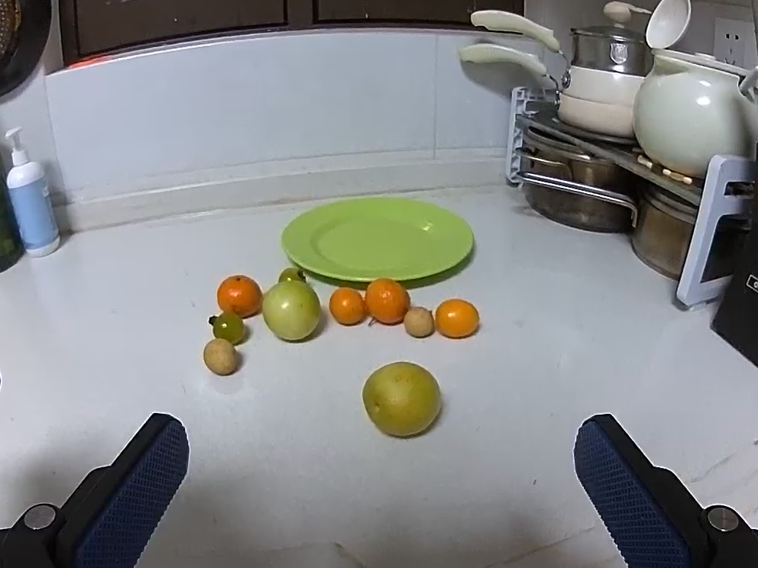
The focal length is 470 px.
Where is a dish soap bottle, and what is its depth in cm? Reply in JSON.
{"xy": [29, 187], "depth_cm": 49.0}
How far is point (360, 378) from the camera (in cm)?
35.4
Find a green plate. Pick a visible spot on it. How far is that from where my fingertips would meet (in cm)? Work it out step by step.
Where the fingertips would meet: at (386, 404), depth ≈ 12.9 cm
Green plate: at (351, 238), depth ≈ 56.1 cm
Forward = object depth - fingertip depth = 56.1 - 12.9 = 43.2 cm
Right of the fingertips ≈ -3.8 cm
Down from the fingertips ≈ -8.1 cm
Distance = √(forward² + right² + down²) = √(43.2² + (-3.8)² + (-8.1)²) = 44.1 cm
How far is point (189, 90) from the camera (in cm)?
58.0
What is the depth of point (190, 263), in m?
0.52
